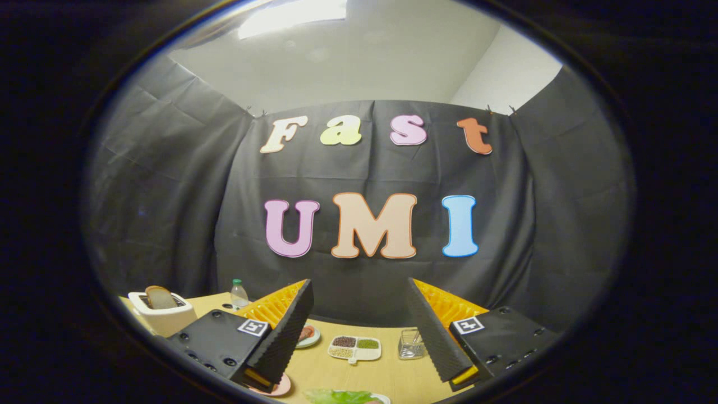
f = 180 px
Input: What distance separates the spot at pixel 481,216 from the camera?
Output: around 68.8 cm
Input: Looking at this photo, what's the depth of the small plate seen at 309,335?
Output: around 46.0 cm
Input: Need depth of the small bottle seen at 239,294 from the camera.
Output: around 43.8 cm
